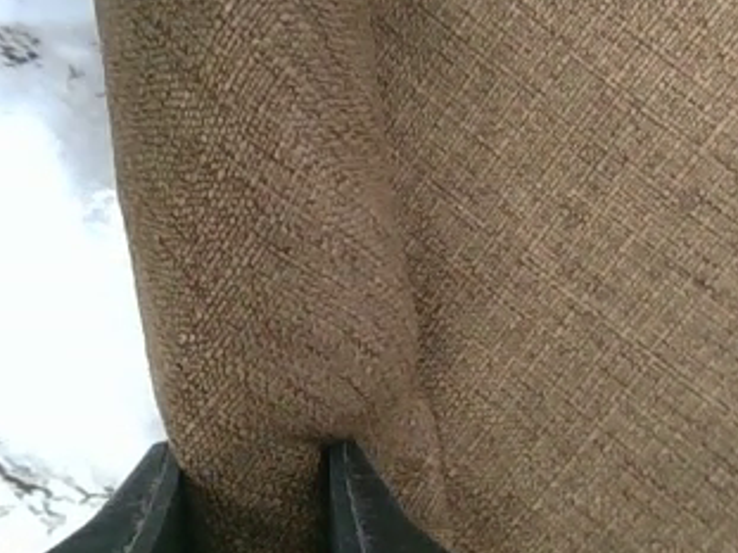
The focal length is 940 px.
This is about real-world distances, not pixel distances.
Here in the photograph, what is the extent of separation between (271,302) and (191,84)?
0.028 m

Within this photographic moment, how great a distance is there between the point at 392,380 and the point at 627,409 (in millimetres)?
41

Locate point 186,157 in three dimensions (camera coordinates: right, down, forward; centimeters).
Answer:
(-2.2, -1.4, 11.4)

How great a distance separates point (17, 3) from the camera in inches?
6.35

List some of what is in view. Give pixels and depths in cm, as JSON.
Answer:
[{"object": "napkin", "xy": [675, 198], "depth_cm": 14.3}]

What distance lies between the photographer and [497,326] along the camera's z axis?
150mm

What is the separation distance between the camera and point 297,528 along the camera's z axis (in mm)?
126

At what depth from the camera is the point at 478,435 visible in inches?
5.96

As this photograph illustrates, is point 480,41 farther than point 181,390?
Yes

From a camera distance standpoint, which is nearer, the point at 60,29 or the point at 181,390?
the point at 181,390

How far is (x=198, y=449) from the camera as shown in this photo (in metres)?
0.125

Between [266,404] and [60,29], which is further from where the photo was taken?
[60,29]

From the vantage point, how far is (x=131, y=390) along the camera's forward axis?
0.165 m

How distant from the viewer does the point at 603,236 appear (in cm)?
14.6

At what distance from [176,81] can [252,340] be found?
0.108 feet

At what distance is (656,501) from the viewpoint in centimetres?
14.8

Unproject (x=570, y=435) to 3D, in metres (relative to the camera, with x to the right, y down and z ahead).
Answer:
(0.032, 0.025, 0.150)

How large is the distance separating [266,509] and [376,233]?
0.131ft
